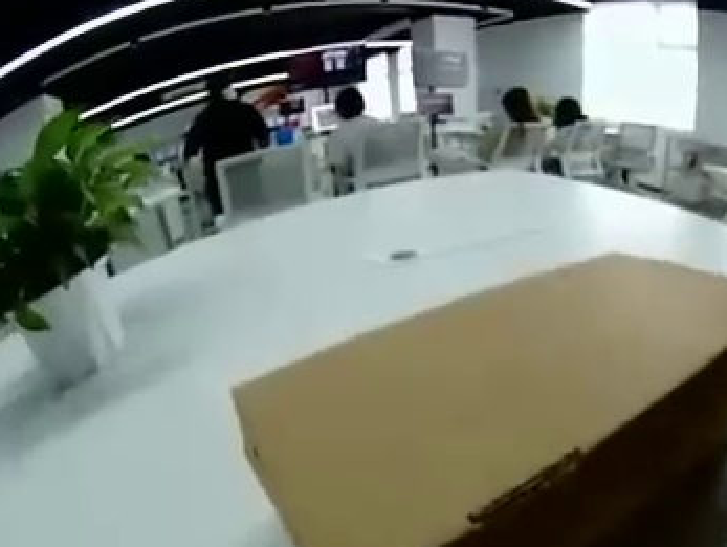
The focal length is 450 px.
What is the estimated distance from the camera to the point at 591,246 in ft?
1.982

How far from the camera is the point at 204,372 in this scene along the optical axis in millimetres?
438

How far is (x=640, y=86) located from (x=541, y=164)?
2.407 meters

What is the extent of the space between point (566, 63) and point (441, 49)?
64.72 inches

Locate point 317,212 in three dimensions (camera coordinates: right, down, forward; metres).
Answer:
(-0.111, -0.146, 1.042)

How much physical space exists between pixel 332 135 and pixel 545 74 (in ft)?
13.411

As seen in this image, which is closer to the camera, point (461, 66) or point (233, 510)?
point (233, 510)

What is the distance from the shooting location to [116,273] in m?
2.854

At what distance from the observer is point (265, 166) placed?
82.13 inches

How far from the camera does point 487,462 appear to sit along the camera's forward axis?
4.47 inches

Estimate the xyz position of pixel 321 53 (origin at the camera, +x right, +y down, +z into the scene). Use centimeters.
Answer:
(-40.4, -169.6, 309.1)

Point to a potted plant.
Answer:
[38,256]

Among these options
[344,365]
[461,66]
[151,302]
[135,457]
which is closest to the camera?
[344,365]

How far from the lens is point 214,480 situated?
28.5cm

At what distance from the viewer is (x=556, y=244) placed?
62.3cm

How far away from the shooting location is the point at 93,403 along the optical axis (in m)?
0.435

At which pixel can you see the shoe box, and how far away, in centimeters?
[510, 424], 12.7 centimeters

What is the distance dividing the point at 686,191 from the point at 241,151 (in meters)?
4.149

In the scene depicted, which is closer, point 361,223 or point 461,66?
point 361,223
